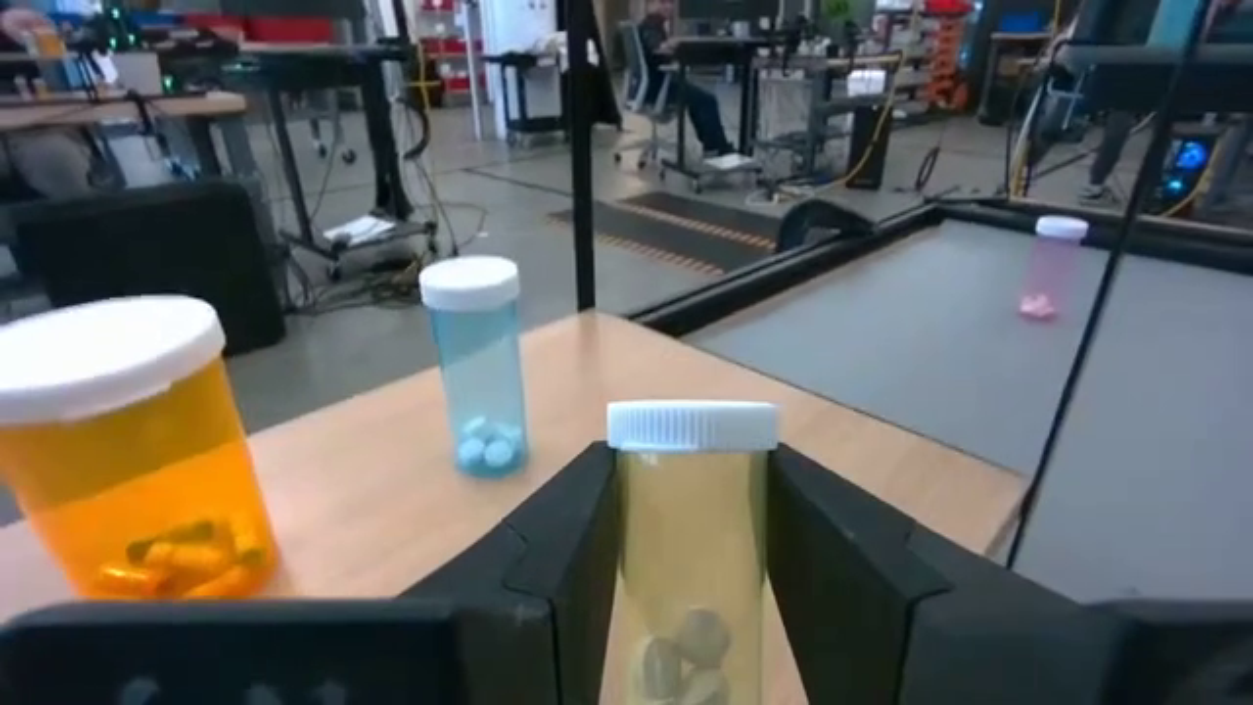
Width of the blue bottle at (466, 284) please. 2.2cm.
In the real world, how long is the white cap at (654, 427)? 2.6cm.
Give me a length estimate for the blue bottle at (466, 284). 6.6cm.
